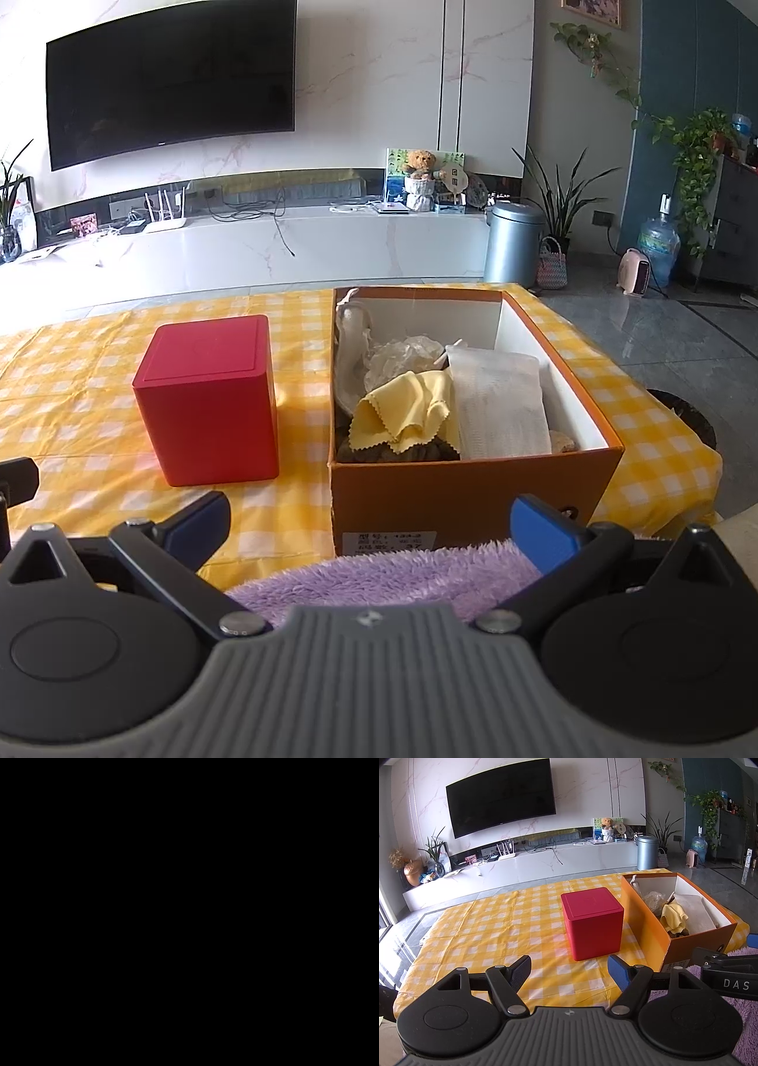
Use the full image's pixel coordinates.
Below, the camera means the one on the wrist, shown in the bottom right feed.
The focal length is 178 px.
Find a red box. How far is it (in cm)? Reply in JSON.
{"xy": [592, 922], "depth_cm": 35.0}
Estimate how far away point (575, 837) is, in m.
2.011
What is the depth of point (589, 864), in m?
1.928
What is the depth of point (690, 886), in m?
0.446
